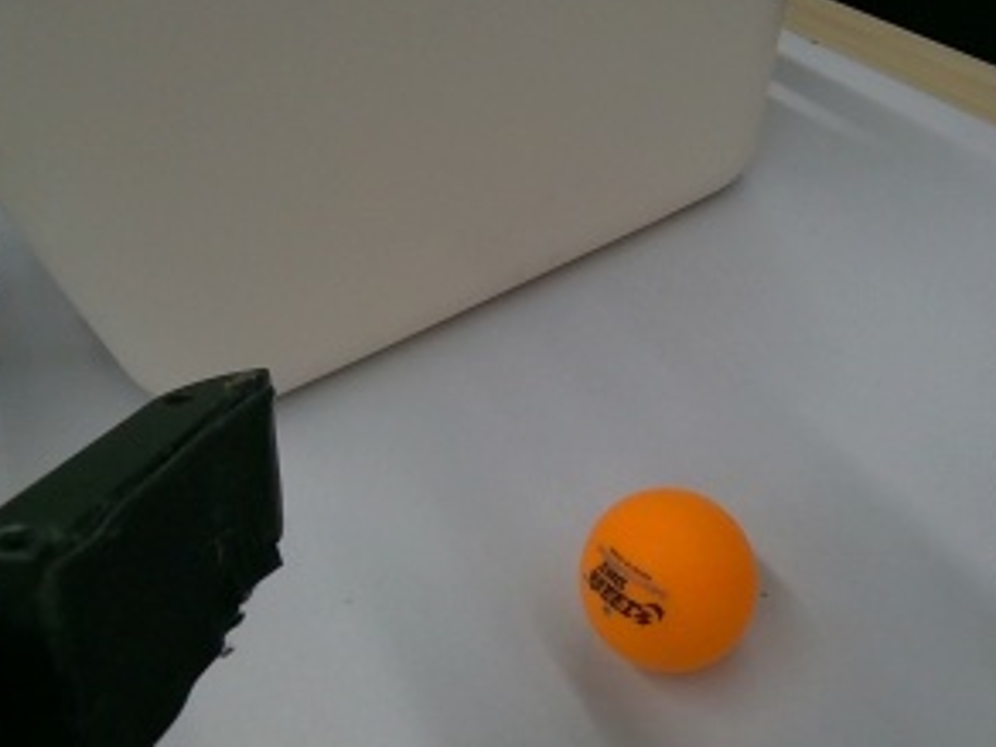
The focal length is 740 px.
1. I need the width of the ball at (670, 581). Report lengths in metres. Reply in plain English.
A gripper closing on the ball at (670, 581) needs an opening of about 0.038 m.
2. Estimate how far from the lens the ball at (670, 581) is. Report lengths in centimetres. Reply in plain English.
The estimated depth of the ball at (670, 581) from the camera is 15.2 cm.
